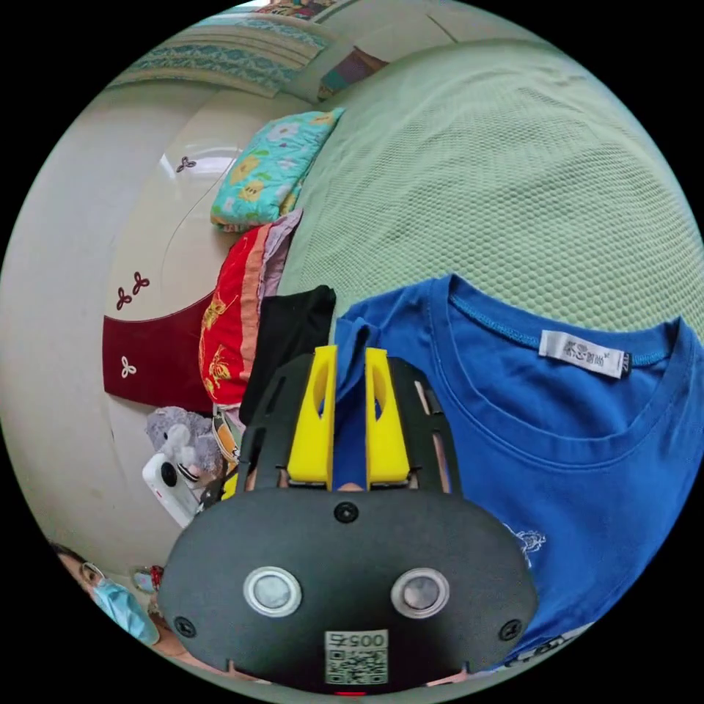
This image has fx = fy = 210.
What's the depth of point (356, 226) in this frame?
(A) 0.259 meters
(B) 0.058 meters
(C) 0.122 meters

A

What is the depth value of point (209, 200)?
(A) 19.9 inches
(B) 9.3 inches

A

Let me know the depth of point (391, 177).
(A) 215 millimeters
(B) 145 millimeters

A

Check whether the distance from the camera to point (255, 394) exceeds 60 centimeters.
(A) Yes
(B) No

B

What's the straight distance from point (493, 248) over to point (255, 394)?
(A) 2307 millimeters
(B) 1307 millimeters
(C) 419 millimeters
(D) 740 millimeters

C

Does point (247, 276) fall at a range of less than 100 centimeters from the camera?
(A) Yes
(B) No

A

